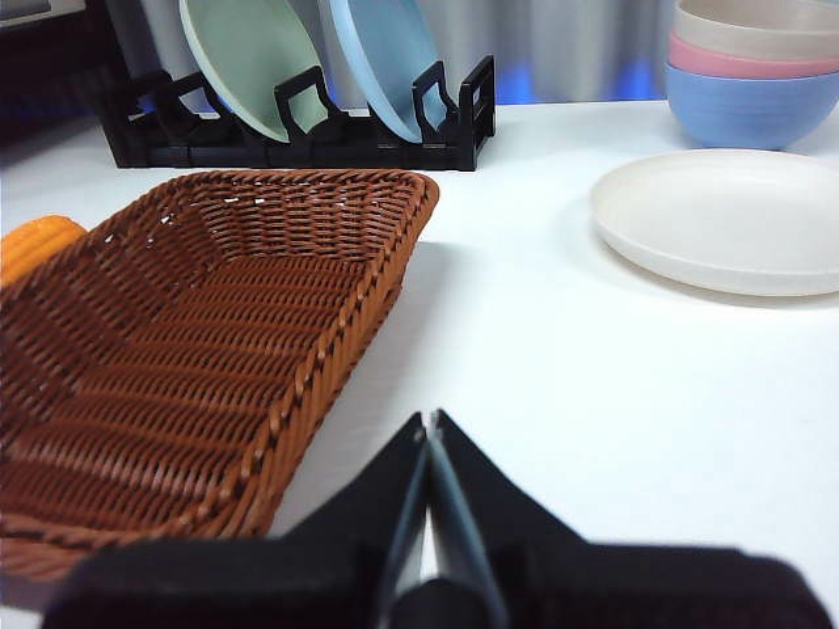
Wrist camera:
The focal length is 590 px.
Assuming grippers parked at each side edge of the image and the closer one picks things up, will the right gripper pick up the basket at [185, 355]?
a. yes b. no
b. no
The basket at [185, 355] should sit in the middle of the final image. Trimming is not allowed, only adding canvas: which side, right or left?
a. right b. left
b. left
